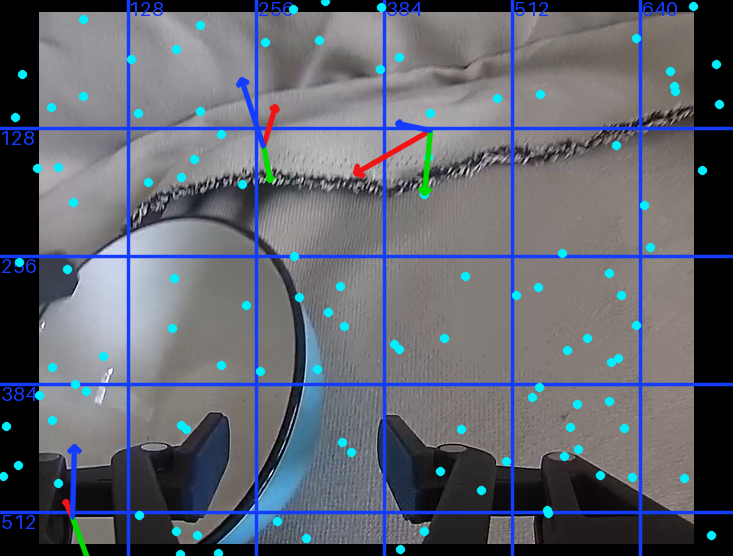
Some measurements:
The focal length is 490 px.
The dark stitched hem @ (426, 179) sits 253 millimeters from the camera.
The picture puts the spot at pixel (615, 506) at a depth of 76 millimeters.
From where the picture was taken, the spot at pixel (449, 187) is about 250 millimeters away.
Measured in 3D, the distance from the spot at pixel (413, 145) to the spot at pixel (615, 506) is 220 millimeters.
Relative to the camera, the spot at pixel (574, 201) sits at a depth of 224 millimeters.
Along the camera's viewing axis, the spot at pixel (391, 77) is 308 millimeters out.
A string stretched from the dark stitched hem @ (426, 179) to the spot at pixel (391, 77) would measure 98 millimeters.
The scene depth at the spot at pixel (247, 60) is 291 millimeters.
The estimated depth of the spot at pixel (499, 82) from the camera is 297 millimeters.
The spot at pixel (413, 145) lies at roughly 264 millimeters from the camera.
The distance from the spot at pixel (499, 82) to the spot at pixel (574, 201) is 116 millimeters.
